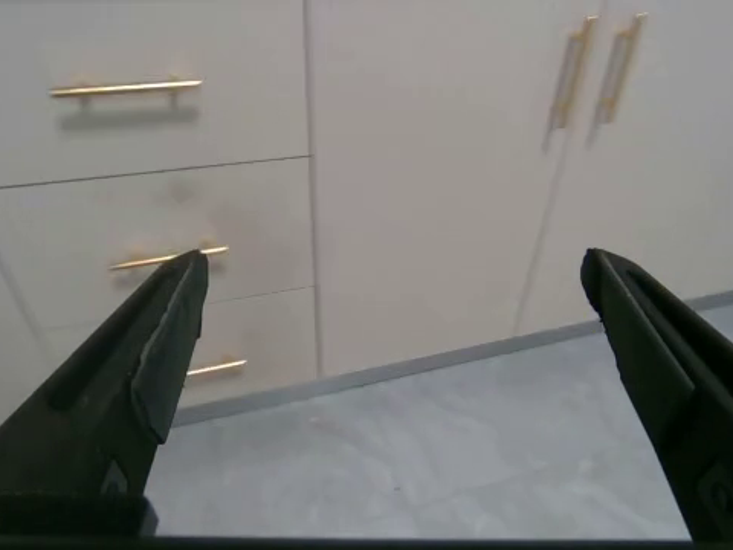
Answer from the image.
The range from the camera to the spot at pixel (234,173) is 69.9 centimeters.
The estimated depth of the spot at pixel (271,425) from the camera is 99.1 centimeters.
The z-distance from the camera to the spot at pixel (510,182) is 88.4 centimeters.
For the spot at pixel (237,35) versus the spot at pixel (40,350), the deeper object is the spot at pixel (40,350).
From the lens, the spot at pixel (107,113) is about 59.2 centimeters away.
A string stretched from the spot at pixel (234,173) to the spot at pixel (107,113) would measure 17.2 centimeters.
